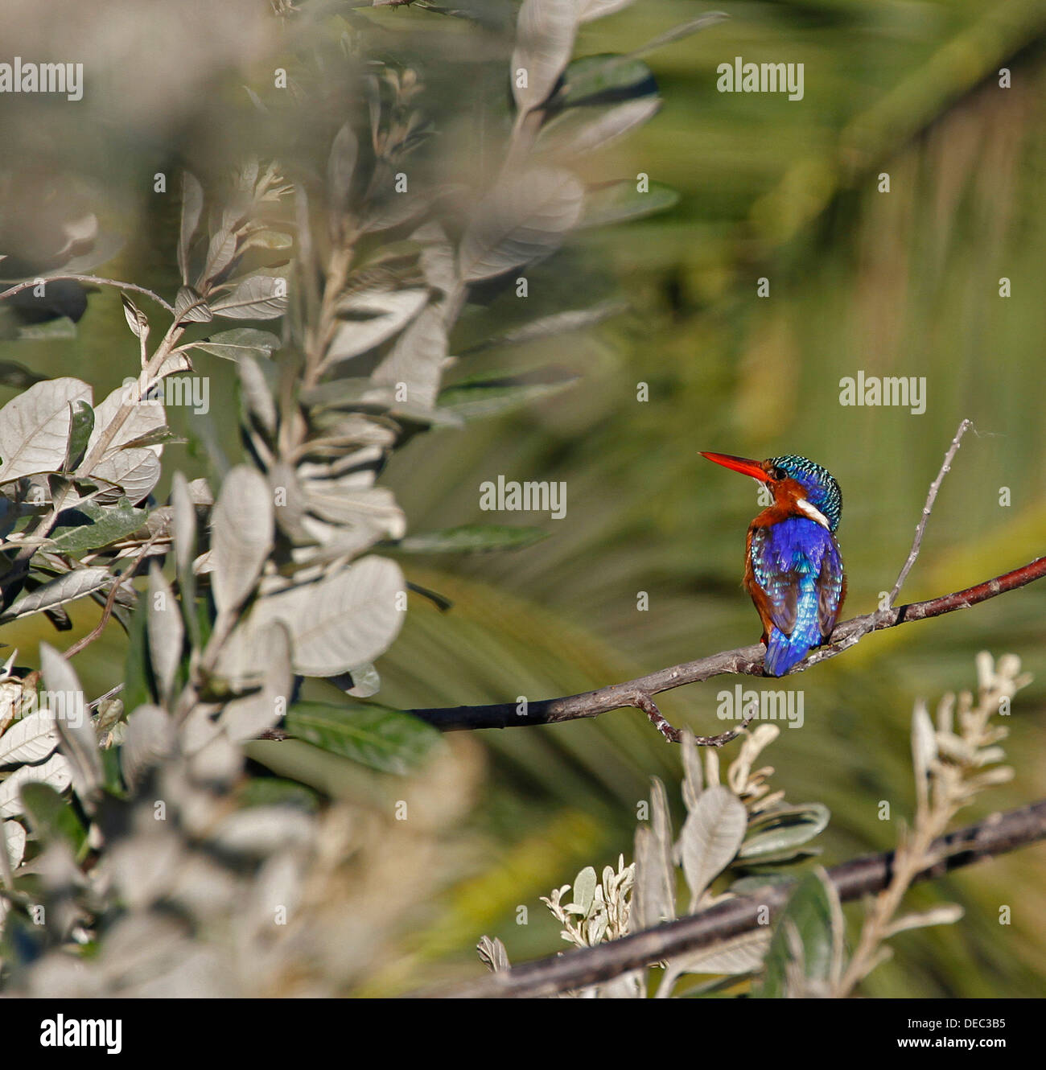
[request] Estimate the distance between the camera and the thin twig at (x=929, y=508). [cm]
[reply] ~50.8 centimetres
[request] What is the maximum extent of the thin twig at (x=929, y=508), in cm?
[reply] ~9.3 centimetres
